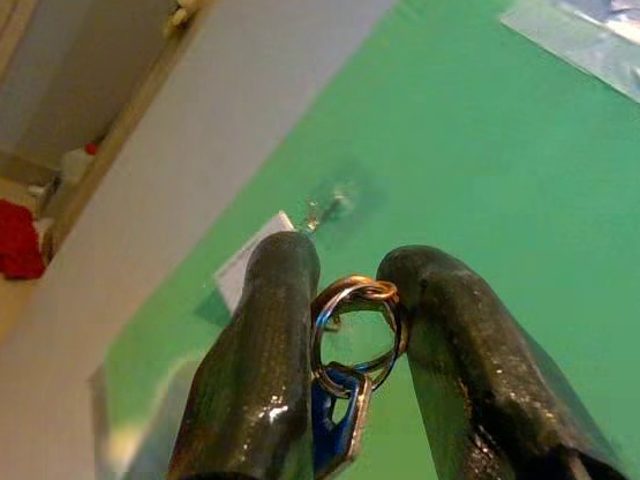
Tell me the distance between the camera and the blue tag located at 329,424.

90 mm

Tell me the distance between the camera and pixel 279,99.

438 mm

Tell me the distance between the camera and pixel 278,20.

486 mm

